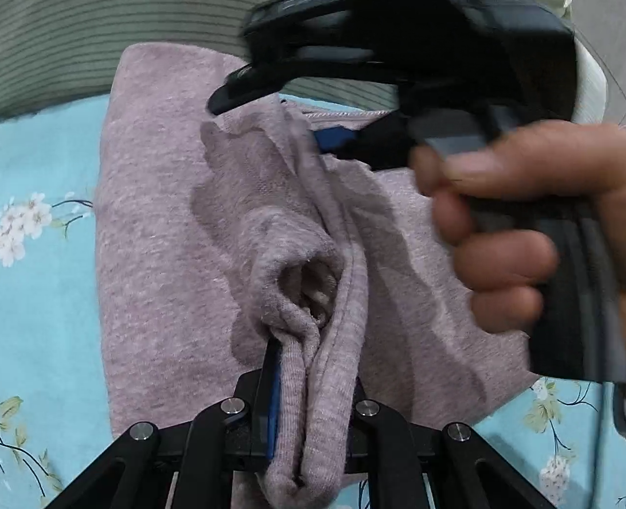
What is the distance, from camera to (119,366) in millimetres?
95

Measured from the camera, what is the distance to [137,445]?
2.13 inches

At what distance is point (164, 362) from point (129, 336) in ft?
0.062

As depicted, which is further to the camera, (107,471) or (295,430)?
(295,430)

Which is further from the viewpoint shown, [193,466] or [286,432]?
[286,432]

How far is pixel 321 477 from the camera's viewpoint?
0.202 ft

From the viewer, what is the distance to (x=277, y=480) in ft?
0.205

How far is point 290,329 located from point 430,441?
0.191 feet

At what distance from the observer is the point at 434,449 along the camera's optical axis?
0.203 feet

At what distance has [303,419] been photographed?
7.6 cm

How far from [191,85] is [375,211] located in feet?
0.541

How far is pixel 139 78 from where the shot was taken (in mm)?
167

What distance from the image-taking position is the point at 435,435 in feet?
0.219

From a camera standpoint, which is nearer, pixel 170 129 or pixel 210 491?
pixel 210 491

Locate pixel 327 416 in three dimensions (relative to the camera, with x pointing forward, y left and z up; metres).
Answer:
(0.073, -0.004, -0.044)

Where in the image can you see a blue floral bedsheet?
[4, 315]

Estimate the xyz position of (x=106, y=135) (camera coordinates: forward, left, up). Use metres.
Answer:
(0.145, 0.128, 0.077)
